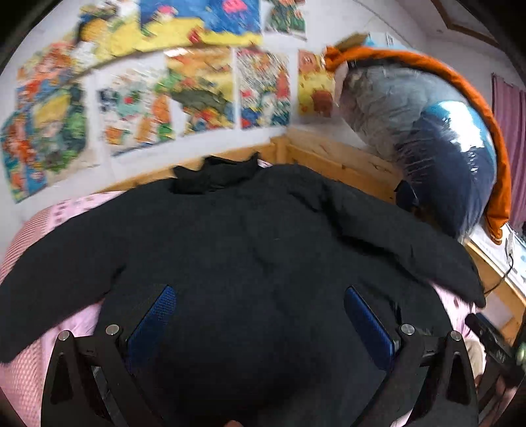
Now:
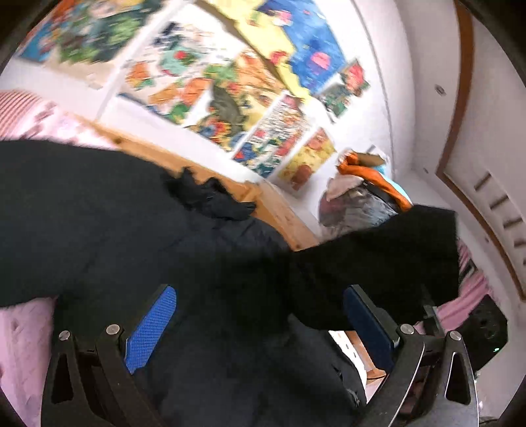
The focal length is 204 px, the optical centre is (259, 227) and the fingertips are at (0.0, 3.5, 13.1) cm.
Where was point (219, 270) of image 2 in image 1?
[245, 227]
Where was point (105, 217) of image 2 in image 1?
[119, 239]
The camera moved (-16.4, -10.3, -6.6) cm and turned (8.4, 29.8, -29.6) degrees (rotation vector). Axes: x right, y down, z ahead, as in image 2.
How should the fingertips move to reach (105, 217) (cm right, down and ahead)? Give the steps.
Match in image 1: (119, 239)
Lens distortion: too large to triangulate
Depth by eye ≈ 23.5 cm
Right of the camera ≈ -22.6 cm
Down from the camera ≈ -1.5 cm
Offset = (right, down, depth) - fingertips = (-22.6, -1.5, 23.5) - (0.0, 3.5, 13.1) = (-22.6, -5.0, 10.4) cm
If I closed now, would that point be between the fingertips? no
